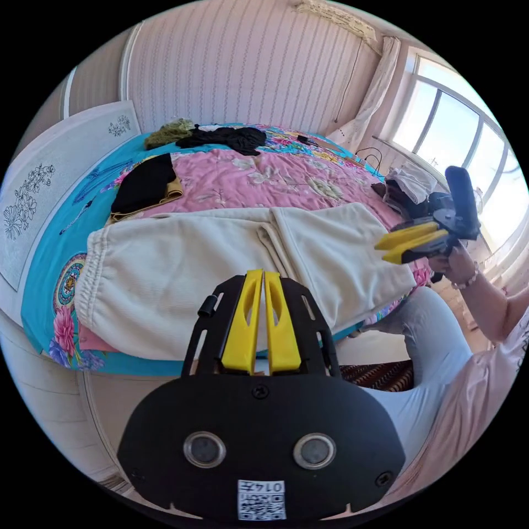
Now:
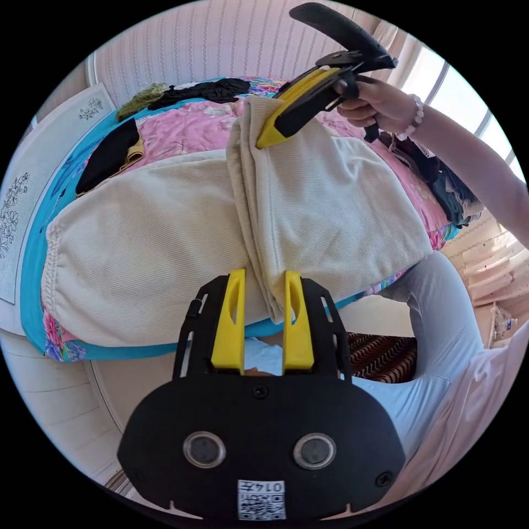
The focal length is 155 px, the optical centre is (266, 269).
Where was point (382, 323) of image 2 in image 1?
[381, 356]
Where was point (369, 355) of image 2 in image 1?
[370, 379]
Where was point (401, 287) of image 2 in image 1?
[396, 320]
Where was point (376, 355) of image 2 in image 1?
[376, 378]
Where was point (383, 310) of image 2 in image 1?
[381, 344]
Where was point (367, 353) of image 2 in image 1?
[368, 378]
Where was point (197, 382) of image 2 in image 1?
on the gripper
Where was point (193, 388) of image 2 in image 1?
on the gripper
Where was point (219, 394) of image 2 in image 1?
on the gripper
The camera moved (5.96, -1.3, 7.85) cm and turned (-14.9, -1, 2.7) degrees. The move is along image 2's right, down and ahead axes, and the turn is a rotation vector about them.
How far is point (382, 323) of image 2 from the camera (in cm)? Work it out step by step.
Match in image 1: (381, 356)
Lens distortion: too large to triangulate
Depth by eye ≈ 78.3 cm
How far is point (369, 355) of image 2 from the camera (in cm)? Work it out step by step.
Match in image 1: (370, 379)
Lens distortion: too large to triangulate
Depth by eye ≈ 35.5 cm
